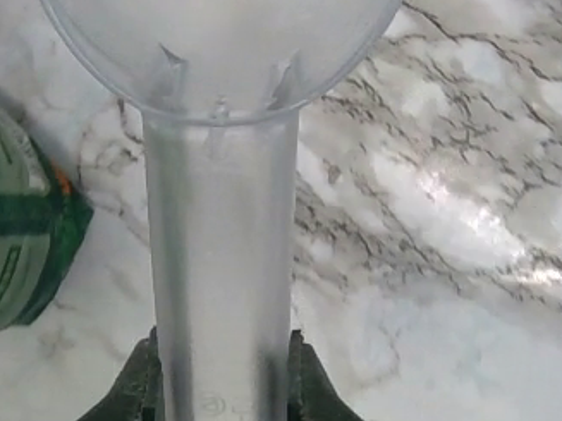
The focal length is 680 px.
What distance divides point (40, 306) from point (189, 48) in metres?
0.202

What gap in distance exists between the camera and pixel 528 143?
277 millimetres

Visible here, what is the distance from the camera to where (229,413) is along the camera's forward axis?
0.099 m

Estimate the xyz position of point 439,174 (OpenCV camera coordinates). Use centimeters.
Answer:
(6.4, -1.4, 27.9)

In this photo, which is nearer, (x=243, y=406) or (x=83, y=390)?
(x=243, y=406)

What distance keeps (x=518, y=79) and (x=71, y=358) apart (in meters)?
0.221

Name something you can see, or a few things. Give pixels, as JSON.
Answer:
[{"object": "clear plastic scoop", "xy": [219, 191]}]

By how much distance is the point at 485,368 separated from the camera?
0.943 ft

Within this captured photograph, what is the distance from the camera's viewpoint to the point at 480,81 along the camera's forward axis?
0.902ft

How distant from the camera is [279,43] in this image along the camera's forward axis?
0.104 metres

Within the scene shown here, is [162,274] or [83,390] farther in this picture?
[83,390]

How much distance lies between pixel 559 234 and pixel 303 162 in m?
0.110

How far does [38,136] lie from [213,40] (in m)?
0.199

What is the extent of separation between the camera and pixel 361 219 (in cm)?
28.2

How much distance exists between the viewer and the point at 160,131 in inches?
4.11

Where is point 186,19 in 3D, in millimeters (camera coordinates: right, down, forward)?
(-14, -28, 104)

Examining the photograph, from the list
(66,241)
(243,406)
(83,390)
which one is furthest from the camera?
(83,390)

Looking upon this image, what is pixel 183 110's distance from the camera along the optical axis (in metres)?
0.103
